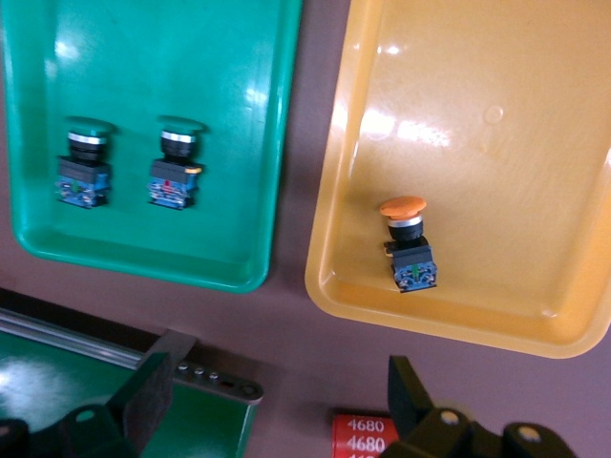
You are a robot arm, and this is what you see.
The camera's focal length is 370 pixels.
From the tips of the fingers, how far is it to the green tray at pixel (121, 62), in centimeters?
From the fingertips, the distance to the green tray at pixel (121, 62) comes to 31.1 centimeters.
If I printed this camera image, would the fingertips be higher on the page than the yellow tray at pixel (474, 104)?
No.
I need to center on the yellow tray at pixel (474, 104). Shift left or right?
The lateral correction needed for the yellow tray at pixel (474, 104) is to the right.
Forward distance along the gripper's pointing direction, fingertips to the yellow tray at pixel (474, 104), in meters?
The remaining forward travel before the fingers are even with the yellow tray at pixel (474, 104) is 0.161 meters.
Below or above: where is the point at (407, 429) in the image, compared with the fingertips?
In the image, the point at (407, 429) is below the fingertips.
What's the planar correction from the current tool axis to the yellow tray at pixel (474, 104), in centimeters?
To line the gripper up with the yellow tray at pixel (474, 104) in its own frame, it should move 15.2 centimeters to the right and 14.8 centimeters up.
